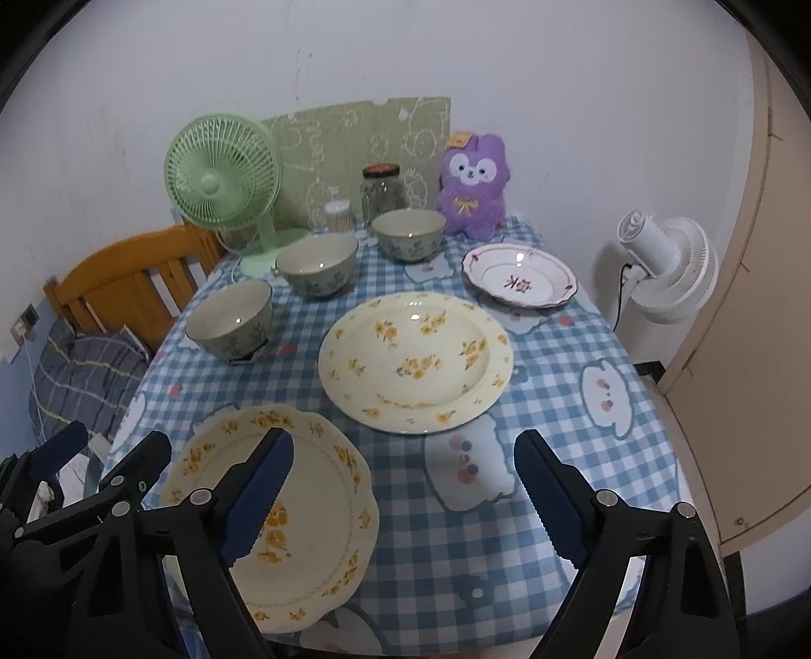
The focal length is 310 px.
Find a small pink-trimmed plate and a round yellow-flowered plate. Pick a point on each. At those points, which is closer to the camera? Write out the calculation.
Small pink-trimmed plate: pixel (522, 275), depth ≈ 46.4 cm
Round yellow-flowered plate: pixel (412, 362), depth ≈ 35.1 cm
Comparison: 35.1 < 46.4
Answer: round yellow-flowered plate
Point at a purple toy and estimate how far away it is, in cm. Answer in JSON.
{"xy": [474, 175], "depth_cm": 50.4}
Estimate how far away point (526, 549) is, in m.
0.202
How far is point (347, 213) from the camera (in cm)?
57.6
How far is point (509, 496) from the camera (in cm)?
23.9
